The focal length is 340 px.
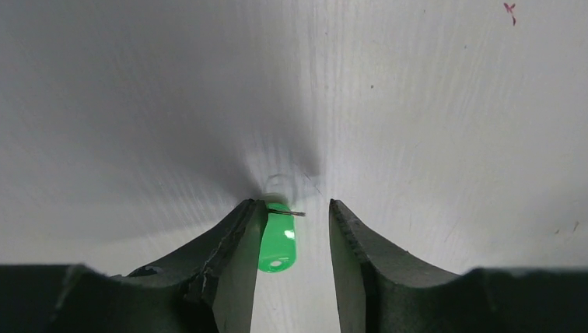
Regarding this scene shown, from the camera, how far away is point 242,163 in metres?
0.146

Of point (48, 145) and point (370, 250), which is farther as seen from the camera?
point (48, 145)

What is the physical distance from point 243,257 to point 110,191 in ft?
0.245

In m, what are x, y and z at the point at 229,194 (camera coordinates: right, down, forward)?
(-0.030, 0.013, 0.155)

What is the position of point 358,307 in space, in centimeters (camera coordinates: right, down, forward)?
(1.5, 3.2, 7.5)

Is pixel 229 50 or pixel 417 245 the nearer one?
pixel 229 50

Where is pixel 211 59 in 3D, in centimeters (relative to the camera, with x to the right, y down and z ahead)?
(-2.8, -3.6, 11.5)

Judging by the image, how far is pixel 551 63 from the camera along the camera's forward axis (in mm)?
148

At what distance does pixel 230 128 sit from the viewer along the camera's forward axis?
0.134 meters

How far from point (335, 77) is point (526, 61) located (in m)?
0.087

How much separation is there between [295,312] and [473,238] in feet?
0.445

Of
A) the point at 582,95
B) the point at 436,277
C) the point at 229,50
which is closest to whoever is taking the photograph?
the point at 436,277

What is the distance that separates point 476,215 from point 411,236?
0.145 ft

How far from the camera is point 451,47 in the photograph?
0.434 ft

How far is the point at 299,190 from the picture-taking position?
6.44 inches

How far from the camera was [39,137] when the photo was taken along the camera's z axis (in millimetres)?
118

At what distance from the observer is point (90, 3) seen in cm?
9.7

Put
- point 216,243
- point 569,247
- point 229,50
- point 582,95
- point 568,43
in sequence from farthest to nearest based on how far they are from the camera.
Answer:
point 569,247, point 582,95, point 568,43, point 229,50, point 216,243

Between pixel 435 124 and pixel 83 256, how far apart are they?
17.8 centimetres

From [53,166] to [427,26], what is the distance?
15.0 centimetres

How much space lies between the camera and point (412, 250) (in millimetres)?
223

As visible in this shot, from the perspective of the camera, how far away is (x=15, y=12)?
0.094 m

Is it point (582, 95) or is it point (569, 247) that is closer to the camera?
point (582, 95)
